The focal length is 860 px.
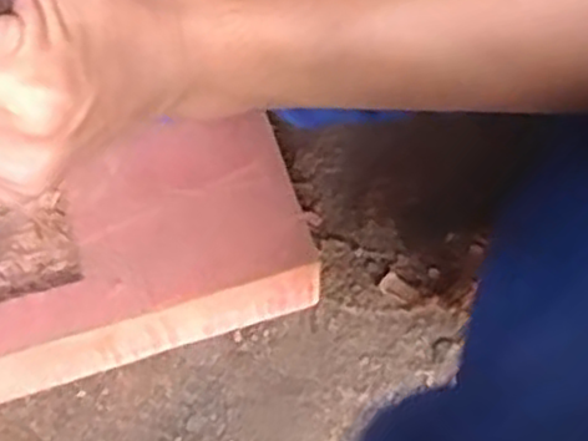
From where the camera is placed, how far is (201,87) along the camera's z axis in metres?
0.275

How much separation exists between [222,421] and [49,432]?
8.2 centimetres

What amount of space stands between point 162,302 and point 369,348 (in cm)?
10.5

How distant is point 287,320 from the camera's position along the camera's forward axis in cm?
42.6

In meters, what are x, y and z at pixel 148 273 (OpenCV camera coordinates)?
(-0.066, 0.023, 0.382)

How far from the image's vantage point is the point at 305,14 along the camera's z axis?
256 mm

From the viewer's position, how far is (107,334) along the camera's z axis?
1.241 feet

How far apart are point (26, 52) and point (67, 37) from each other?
15 mm

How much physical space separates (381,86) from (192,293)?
14.9 cm

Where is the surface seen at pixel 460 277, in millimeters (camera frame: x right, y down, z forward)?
(77, 25, 425)

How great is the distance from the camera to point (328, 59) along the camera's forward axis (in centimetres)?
26.6

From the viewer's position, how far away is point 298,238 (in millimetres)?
389

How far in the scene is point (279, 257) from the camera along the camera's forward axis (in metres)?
0.386

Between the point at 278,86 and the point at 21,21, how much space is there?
0.305ft

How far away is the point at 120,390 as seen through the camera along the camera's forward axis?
41.2 centimetres

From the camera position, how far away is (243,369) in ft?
1.369

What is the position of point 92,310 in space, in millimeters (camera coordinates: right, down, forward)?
(-90, 39, 373)
